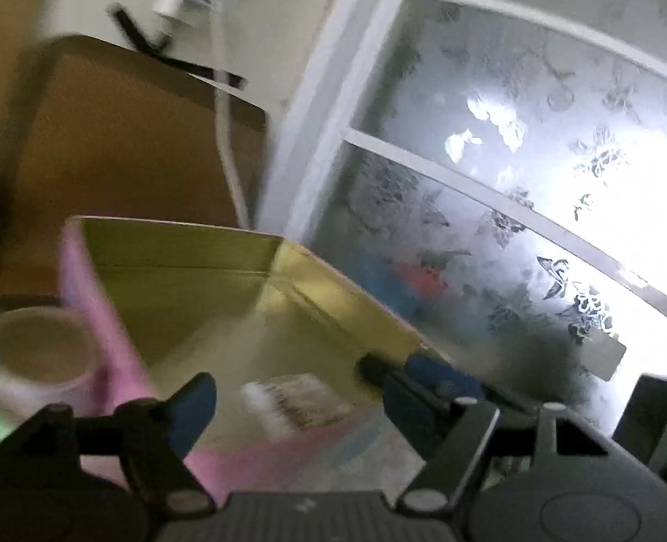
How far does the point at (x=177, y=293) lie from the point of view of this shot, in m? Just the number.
0.415

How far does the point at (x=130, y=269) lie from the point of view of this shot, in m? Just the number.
0.399

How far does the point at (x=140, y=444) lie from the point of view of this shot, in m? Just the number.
0.070

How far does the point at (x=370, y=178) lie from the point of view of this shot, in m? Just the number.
0.568

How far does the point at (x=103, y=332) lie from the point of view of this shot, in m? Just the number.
0.220

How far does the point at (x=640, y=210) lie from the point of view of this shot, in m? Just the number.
0.367

